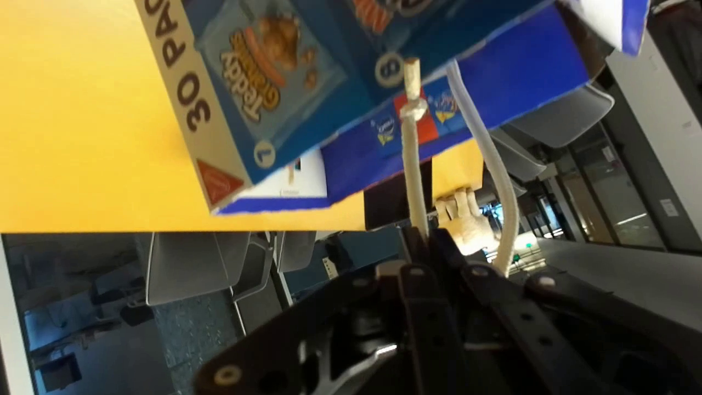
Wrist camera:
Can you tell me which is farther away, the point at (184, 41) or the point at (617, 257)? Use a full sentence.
Seen from the camera, of the point at (184, 41) and the point at (617, 257) the further one is the point at (617, 257).

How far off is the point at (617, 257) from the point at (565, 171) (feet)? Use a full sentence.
In the real scene, the point at (565, 171) and the point at (617, 257) are separated by 4.7 ft, point to point.

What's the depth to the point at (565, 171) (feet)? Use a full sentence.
The point at (565, 171) has a depth from the camera of 19.4 ft.

